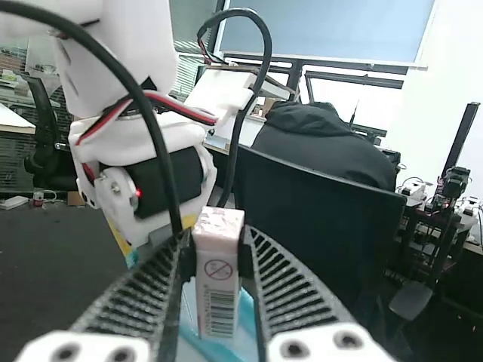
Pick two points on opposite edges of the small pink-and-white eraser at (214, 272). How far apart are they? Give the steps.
Real size ≈ 1.6 cm
Opposite edges: (195, 271), (237, 274)
Size in the image = √((237 − 195)² + (274 − 271)²) = 42 px
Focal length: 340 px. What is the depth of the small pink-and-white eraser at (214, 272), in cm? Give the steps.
Distance = focal length × real size ÷ size in the image = 340 × 1.6 ÷ 42 = 13.0 cm
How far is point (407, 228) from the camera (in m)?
1.183
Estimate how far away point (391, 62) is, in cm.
221.9
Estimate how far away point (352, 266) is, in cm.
70.6
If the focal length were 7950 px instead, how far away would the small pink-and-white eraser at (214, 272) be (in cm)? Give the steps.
Distance = focal length × real size ÷ size in the image = 7950 × 1.6 ÷ 42 = 302.9 cm
